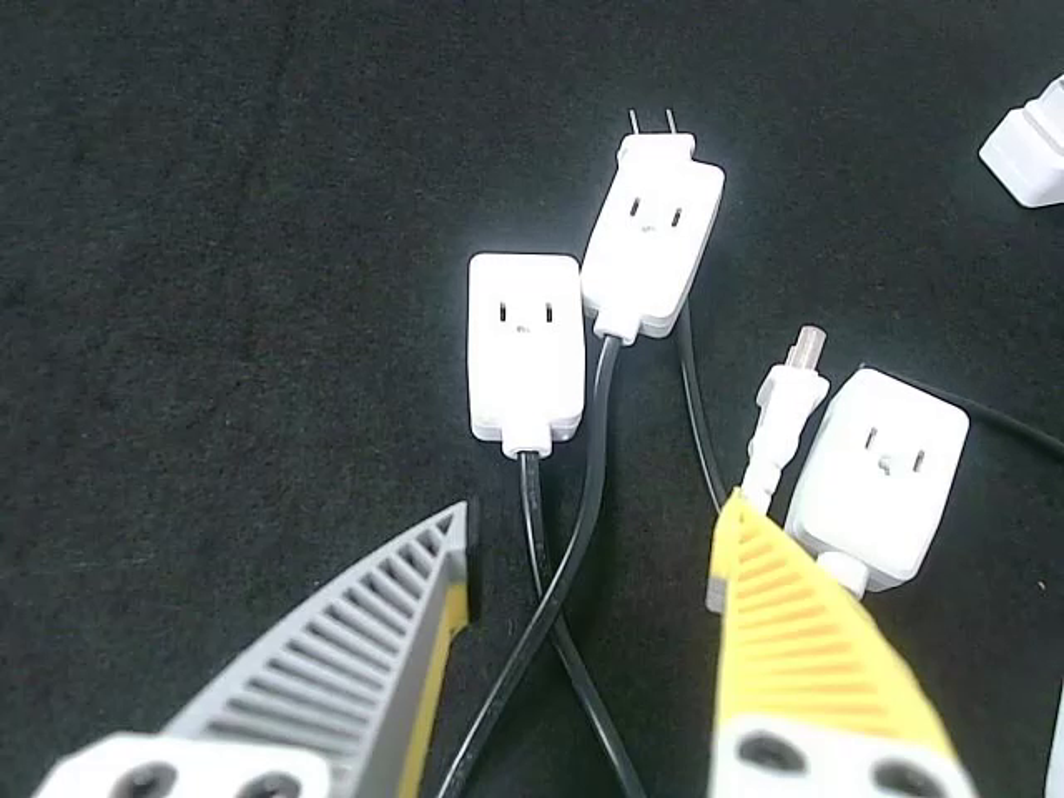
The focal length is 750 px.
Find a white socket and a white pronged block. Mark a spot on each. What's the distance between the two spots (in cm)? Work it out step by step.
White socket: at (527, 346), depth ≈ 19.0 cm
White pronged block: at (654, 231), depth ≈ 20.6 cm
Difference across the image ≈ 4.7 cm
Depth difference = 20.6 - 19.0 = 1.6 cm
Total distance = √(difference across the image² + depth difference²) = √(4.7² + 1.6²) = 5.0 cm
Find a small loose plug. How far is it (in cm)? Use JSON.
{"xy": [790, 391], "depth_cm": 19.0}
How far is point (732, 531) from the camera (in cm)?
13.5
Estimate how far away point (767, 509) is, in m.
0.188
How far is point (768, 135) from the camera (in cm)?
26.0
